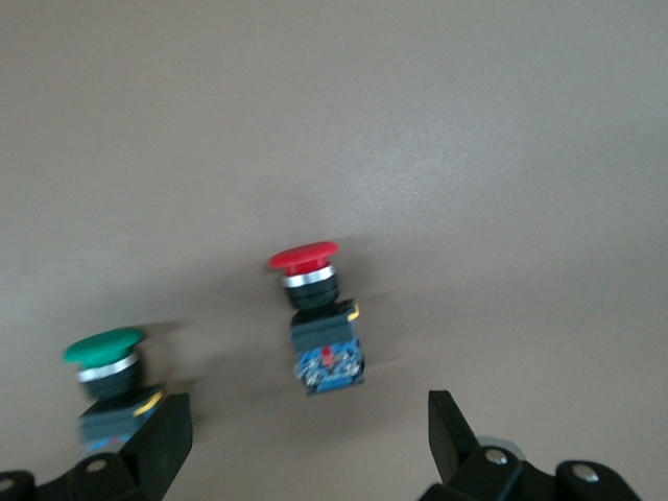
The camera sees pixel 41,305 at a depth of 246 millimeters.
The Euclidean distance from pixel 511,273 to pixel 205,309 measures 188 millimeters.
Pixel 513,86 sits 236 millimeters from the camera.
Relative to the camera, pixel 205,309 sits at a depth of 246 millimeters.
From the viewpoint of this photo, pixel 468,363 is 248 millimeters away.
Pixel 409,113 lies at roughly 237 millimeters from the camera.
